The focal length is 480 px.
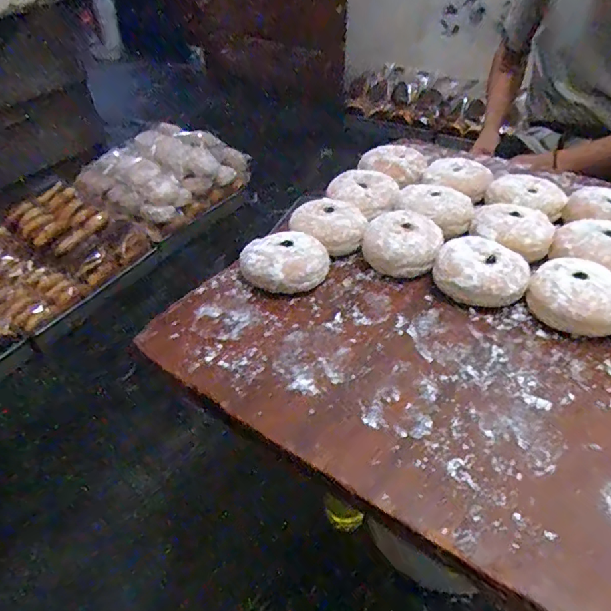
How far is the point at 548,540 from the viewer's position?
12.14 inches

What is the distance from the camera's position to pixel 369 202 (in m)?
0.575

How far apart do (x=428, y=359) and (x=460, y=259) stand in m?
0.109

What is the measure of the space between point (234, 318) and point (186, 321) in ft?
0.152

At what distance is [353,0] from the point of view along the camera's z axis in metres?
1.889

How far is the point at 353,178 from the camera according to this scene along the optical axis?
0.613 metres

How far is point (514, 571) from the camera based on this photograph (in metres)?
0.296

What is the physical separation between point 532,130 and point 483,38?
1.028 meters

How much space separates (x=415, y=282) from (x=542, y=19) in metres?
0.862

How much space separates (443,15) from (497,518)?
6.774 feet

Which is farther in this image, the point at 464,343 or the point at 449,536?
the point at 464,343

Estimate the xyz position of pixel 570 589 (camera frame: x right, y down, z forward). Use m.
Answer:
(0.160, 0.172, 0.289)

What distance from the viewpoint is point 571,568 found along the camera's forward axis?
297 mm

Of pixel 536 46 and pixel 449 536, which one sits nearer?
pixel 449 536

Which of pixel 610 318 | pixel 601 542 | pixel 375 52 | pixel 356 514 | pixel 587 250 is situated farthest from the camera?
pixel 375 52

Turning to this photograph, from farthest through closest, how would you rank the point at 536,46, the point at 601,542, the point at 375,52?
1. the point at 375,52
2. the point at 536,46
3. the point at 601,542

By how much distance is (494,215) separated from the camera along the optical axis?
0.518m

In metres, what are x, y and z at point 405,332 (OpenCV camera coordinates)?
(0.094, 0.025, 0.449)

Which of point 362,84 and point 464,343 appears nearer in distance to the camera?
point 464,343

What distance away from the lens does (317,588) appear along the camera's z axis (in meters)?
0.707

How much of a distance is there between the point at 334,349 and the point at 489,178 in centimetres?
33.3

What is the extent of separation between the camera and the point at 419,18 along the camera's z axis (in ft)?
6.292

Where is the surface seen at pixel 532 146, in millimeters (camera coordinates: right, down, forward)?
(518, -363, 1091)
